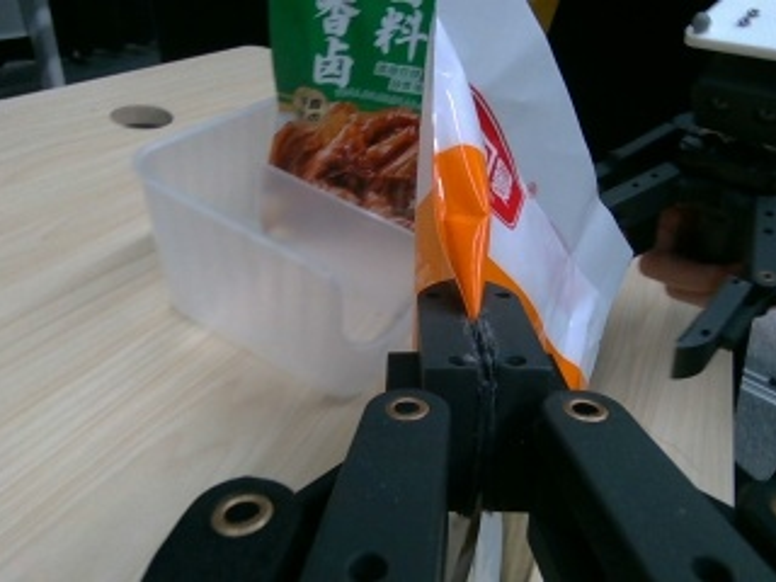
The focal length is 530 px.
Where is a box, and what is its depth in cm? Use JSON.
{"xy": [287, 265], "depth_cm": 22.0}
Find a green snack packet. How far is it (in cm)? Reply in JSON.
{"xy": [347, 42], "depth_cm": 29.3}
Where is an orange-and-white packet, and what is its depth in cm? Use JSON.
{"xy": [517, 231], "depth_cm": 14.3}
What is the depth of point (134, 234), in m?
0.339
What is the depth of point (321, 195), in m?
0.311
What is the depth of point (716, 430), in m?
0.318
